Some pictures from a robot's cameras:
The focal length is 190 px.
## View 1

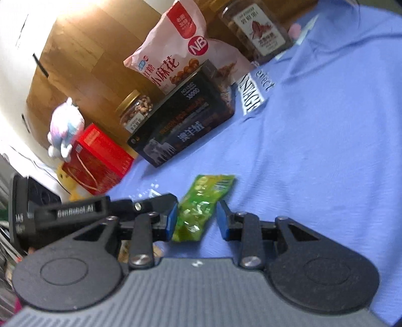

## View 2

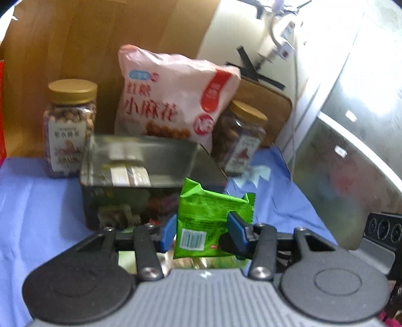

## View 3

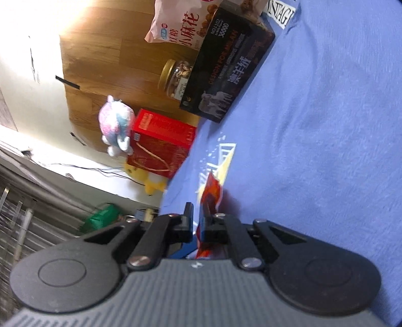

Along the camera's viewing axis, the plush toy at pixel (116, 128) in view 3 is 50.1 cm out.
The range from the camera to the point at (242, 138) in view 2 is 38.2 cm.
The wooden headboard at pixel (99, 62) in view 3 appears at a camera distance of 44.6 cm.
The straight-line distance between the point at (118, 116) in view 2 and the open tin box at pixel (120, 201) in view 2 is 17.6 cm.
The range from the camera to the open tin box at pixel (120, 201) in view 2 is 20.4 cm.
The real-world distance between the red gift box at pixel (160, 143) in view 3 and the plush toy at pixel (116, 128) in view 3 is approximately 13.8 cm.
